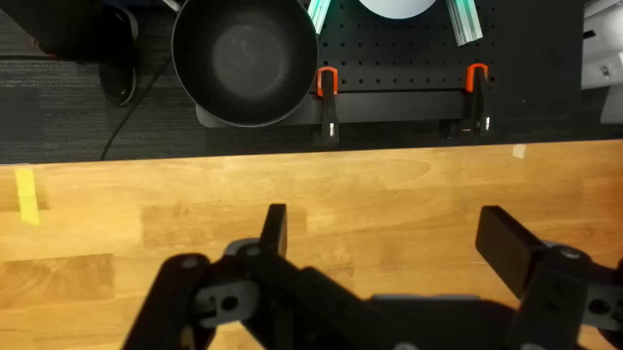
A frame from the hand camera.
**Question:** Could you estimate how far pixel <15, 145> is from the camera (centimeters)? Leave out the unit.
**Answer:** 133.7

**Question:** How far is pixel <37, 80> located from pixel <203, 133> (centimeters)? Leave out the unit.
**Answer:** 62.4

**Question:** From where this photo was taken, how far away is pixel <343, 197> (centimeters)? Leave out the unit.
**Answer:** 63.1

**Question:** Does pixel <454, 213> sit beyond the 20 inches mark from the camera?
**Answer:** Yes.

